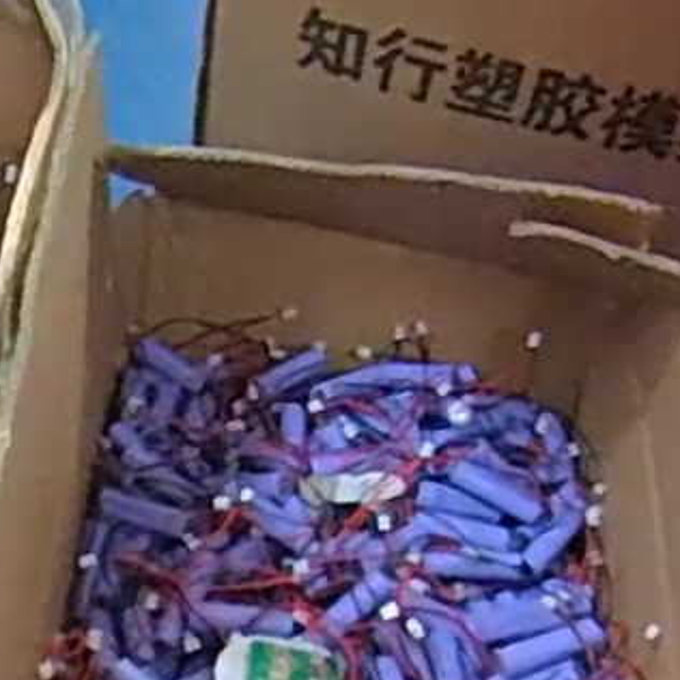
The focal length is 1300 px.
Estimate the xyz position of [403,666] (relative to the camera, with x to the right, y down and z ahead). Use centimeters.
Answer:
(3.0, 15.5, 62.8)

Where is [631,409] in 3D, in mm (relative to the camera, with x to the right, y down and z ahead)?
(148, 35, 662)

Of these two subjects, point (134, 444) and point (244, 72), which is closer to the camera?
point (134, 444)

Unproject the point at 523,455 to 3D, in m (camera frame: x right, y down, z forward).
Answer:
(0.100, 0.062, 0.709)

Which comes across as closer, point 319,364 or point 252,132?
point 319,364

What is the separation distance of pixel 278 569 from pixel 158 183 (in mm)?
233

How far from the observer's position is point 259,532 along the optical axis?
0.650 metres

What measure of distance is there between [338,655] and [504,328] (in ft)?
0.765

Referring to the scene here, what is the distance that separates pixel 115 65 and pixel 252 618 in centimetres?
50.8

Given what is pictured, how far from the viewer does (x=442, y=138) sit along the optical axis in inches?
30.39

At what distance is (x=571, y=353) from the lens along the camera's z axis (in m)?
0.741

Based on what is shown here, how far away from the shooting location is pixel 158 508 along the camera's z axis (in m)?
0.663

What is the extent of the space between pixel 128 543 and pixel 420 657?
15.6 centimetres

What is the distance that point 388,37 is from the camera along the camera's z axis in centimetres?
72.9

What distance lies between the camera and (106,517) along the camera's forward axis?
0.662 meters

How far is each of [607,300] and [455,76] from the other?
16.2cm

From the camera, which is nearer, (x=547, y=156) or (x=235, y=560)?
(x=235, y=560)

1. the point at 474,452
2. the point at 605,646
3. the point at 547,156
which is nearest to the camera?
the point at 605,646

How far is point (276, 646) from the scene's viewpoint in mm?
597

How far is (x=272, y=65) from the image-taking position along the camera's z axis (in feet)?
2.534

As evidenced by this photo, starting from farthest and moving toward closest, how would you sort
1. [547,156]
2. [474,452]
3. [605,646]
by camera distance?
[547,156] → [474,452] → [605,646]

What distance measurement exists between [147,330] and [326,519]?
0.168 m

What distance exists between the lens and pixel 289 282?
0.754 metres
